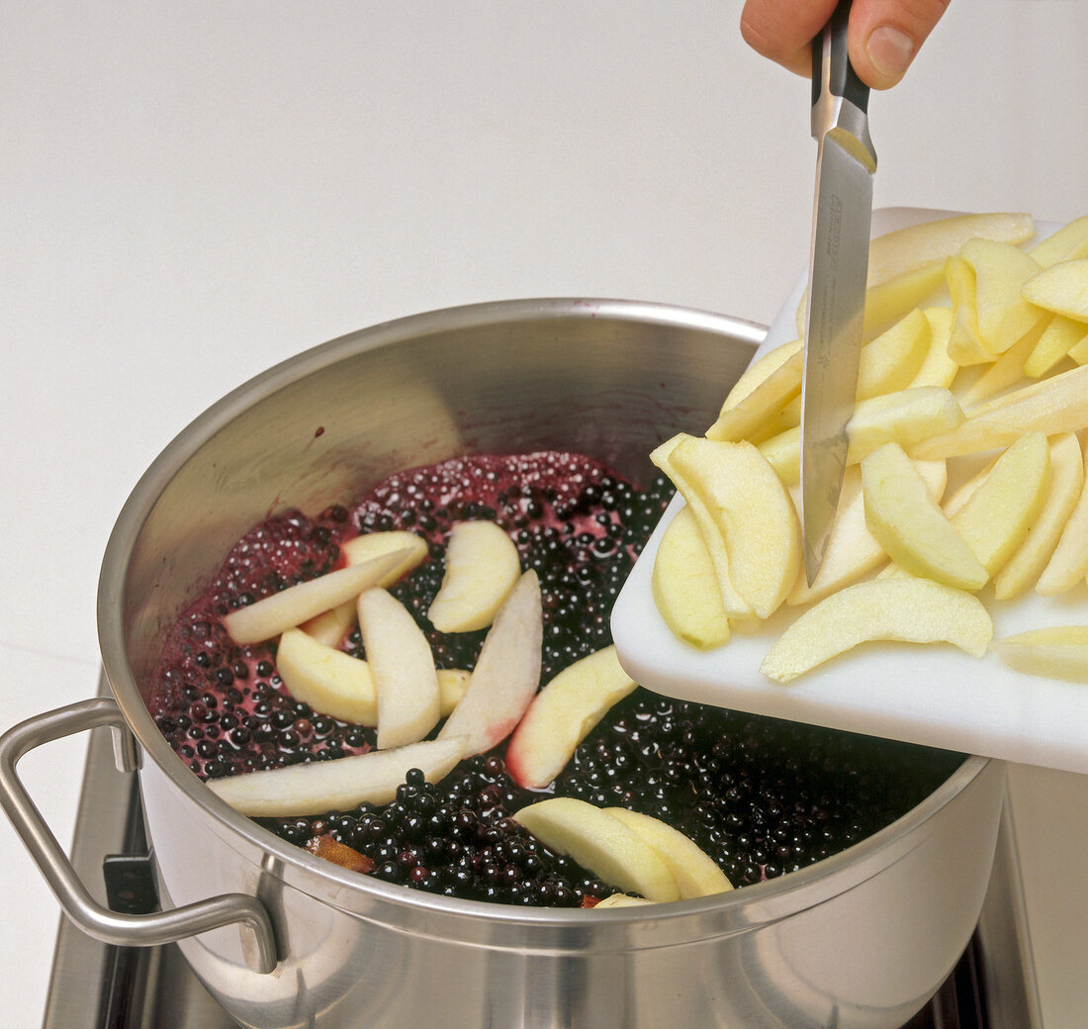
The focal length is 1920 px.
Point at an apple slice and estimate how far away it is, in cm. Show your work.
Pixel: (335, 780)
Edges: (222, 799), (461, 754)
Span in the image = sqrt((461 - 222)^2 + (799 - 754)^2) = 243 px
True span ≈ 6.7 cm
Depth = focal length * true span / span in the image = 1920 * 6.7 / 243 = 52.9 cm
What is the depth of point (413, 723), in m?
0.558
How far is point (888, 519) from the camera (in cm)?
48.6
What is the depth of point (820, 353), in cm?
51.3
